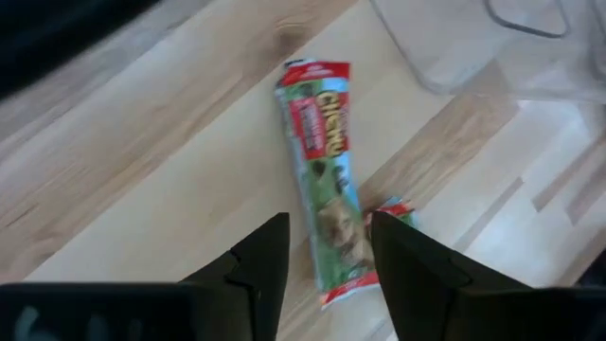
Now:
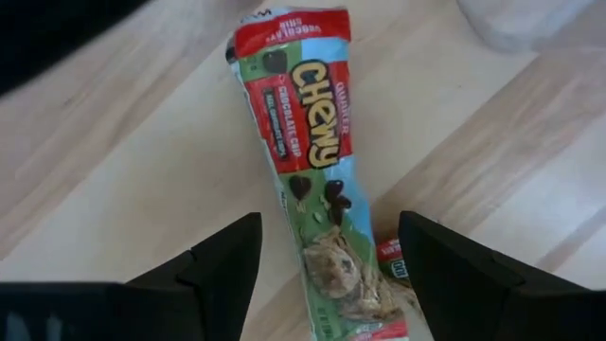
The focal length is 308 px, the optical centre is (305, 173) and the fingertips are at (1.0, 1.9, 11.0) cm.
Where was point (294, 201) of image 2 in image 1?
[314, 178]
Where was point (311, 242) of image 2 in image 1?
[324, 206]
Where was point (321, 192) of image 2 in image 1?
[331, 173]
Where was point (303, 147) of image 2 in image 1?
[323, 142]
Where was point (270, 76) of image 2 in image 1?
[304, 98]
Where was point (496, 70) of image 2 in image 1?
[428, 105]
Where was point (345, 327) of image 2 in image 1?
[342, 269]
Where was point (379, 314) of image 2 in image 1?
[363, 260]
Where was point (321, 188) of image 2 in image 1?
[331, 170]
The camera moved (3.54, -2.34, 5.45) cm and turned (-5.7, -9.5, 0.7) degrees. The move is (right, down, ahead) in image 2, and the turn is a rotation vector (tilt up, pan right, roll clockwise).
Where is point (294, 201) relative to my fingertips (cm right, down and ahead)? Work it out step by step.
In image 1: (314, 178)
Lens distortion: small
With the camera's turn undone = (314, 178) rotated by (5.7, 9.5, -0.7) degrees = (366, 147)
Disparity in x = 366 - 294 = 72 px
Pixels from centre = 366 - 305 = 61 px
Depth = (focal length * move right - pixels from centre * move ahead) / disparity = (308 * 3.54 - 61 * 5.45) / 72 = (1090.32 - 332.45) / 72 = 757.87 / 72 = 10.5 cm
Right of the camera = (x - centre x) * depth / focal length = (294 - 305) * 10.5 / 308 = -0.4 cm
Down from the camera = (y - centre y) * depth / focal length = (201 - 173) * 10.5 / 308 = 1.0 cm
Offset = (right, down, depth) - fingertips = (-0.4, 1.0, 10.5) - (1.0, 1.9, 11.0) = (-1.4, -0.9, -0.5) cm
Between the fingers? maybe
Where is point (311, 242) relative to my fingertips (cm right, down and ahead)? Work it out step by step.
In image 1: (324, 206)
Lens distortion: small
With the camera's turn undone = (324, 206) rotated by (5.7, 9.5, -0.7) degrees = (376, 175)
Disparity in y = 175 - 242 = -67 px
Pixels from centre = 175 - 173 = 2 px
Depth = (focal length * move down - pixels from centre * move ahead) / disparity = (308 * (-2.34) - 2 * 5.45) / (-67) = (-720.72 - 10.9) / (-67) = -731.62 / (-67) = 10.9 cm
Right of the camera = (x - centre x) * depth / focal length = (311 - 305) * 10.9 / 308 = 0.2 cm
Down from the camera = (y - centre y) * depth / focal length = (242 - 173) * 10.9 / 308 = 2.4 cm
Offset = (right, down, depth) - fingertips = (0.2, 2.4, 10.9) - (1.0, 1.9, 11.0) = (-0.8, 0.5, -0.1) cm
Between the fingers? yes
